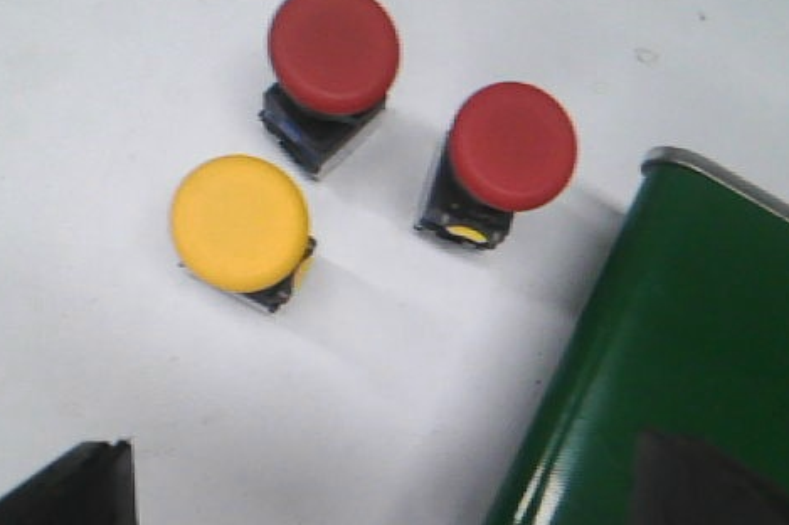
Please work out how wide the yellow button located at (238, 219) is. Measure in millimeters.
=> 38 millimetres.
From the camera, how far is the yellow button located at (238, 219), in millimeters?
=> 229 millimetres.
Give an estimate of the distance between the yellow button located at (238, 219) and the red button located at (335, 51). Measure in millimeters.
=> 57 millimetres.
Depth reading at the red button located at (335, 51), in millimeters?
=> 239 millimetres.
